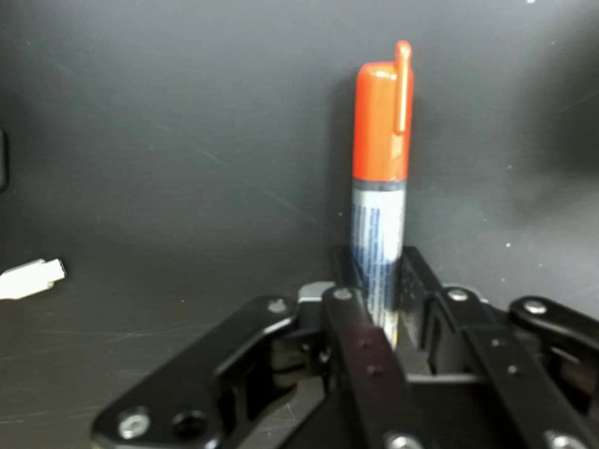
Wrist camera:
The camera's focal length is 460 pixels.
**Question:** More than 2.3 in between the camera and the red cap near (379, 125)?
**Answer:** Yep.

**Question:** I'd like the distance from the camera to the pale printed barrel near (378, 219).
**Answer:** 6.0 in.

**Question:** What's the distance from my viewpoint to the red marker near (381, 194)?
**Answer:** 5.9 in.

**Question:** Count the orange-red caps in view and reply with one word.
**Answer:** One

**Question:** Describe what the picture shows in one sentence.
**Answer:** A black robotic gripper has its fingers on either side of a marker with an orange-red cap and a pale printed barrel, on a dark surface with a white object at the left.

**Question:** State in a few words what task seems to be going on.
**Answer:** Grasping a marker

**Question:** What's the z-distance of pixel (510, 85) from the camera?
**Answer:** 6.4 in.

